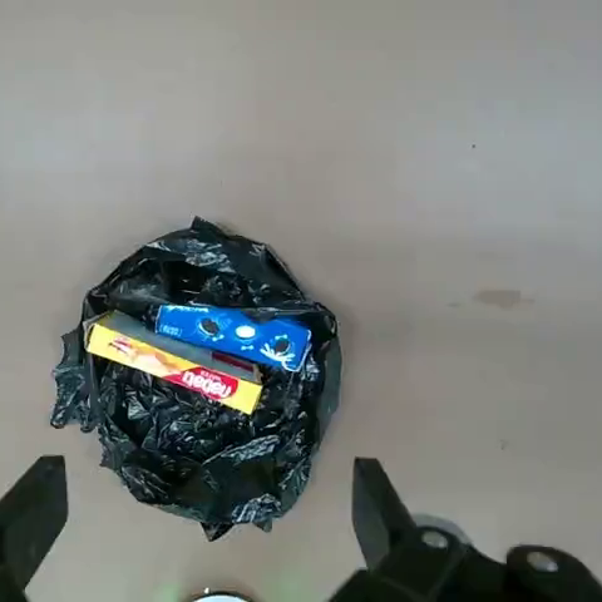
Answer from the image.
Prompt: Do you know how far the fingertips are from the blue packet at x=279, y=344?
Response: Distance is 0.412 meters.

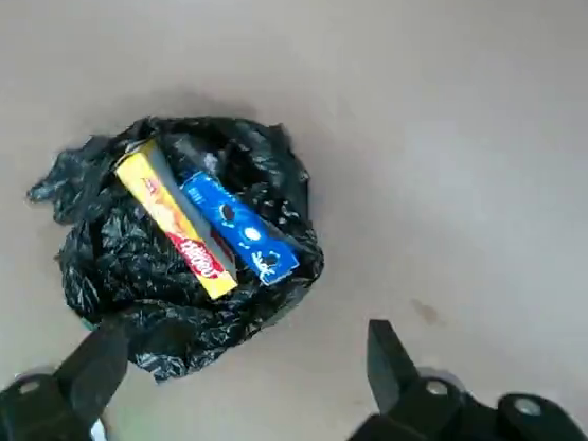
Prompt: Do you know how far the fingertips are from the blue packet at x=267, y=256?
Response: Distance is 0.372 meters.

